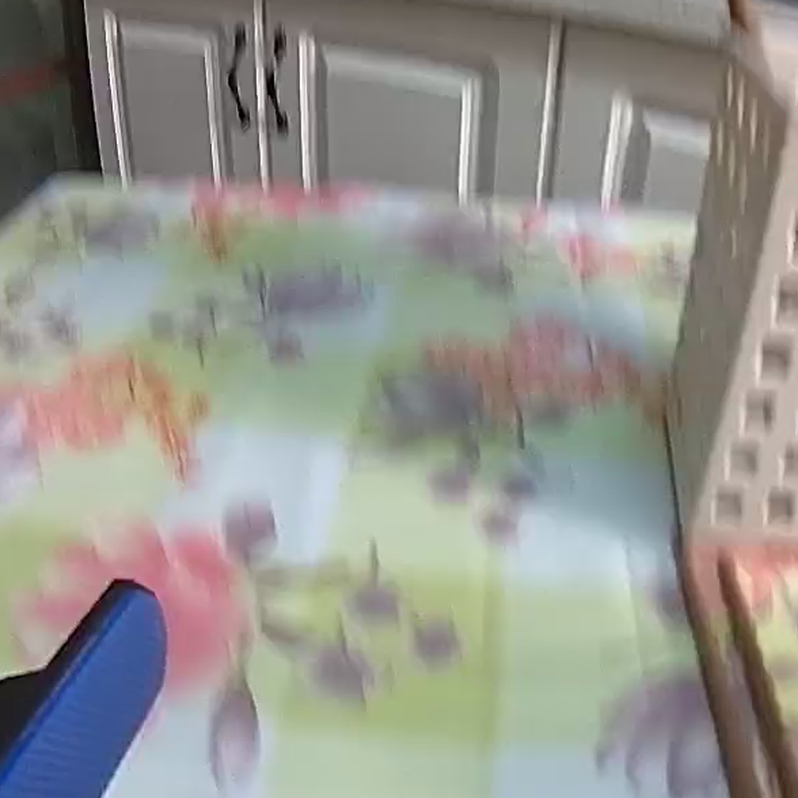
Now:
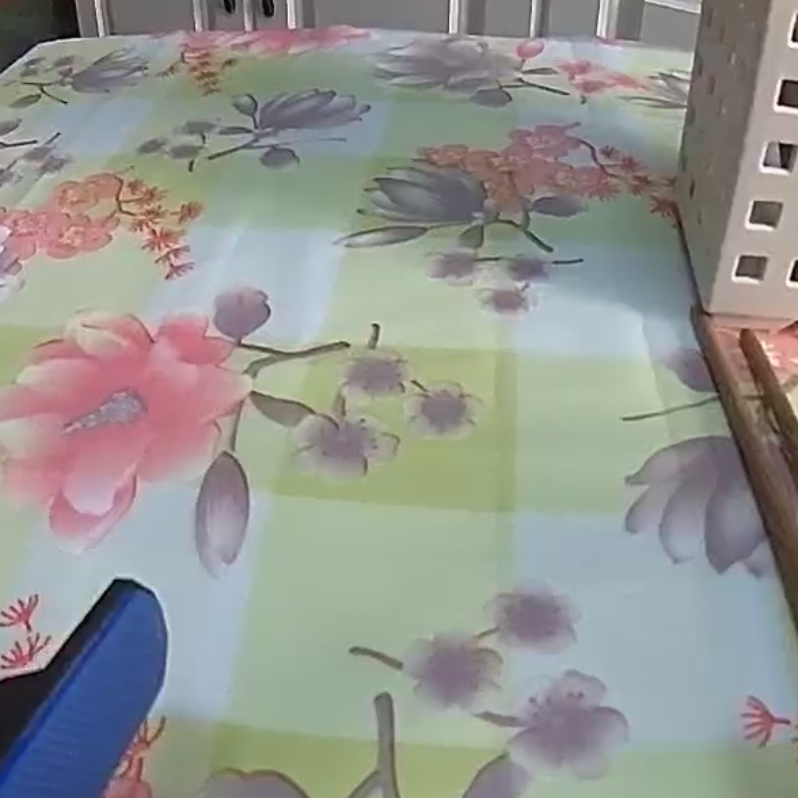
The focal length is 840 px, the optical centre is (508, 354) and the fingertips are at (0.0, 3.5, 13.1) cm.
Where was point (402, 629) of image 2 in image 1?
out of view
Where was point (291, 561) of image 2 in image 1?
[297, 786]
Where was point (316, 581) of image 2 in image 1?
out of view
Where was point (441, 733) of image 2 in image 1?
out of view
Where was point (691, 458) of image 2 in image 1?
[660, 696]
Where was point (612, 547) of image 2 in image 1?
[583, 781]
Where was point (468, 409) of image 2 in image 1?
[458, 641]
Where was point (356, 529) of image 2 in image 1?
[354, 759]
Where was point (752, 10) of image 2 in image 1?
[743, 260]
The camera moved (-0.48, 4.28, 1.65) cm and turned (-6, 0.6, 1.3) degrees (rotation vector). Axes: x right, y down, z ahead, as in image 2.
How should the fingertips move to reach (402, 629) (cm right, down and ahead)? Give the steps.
Same point in image 1: out of view, so can't triangulate
Depth by eye: about 16.5 cm
Right of the camera: about -2.2 cm
Down from the camera: about 5.6 cm
From the fingertips = (right, down, depth) - fingertips = (-2.2, 5.6, 16.5) - (0.0, 3.5, 13.1) = (-2.2, 2.1, 3.4) cm
Between the fingers? no
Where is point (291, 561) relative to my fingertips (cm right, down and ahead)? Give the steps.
Same point in image 1: (297, 786)
Lens distortion: too large to triangulate
Depth by eye: about 17.6 cm
Right of the camera: about -4.8 cm
Down from the camera: about 4.5 cm
From the fingertips = (right, down, depth) - fingertips = (-4.8, 4.5, 17.6) - (0.0, 3.5, 13.1) = (-4.8, 1.0, 4.5) cm
Between the fingers? no
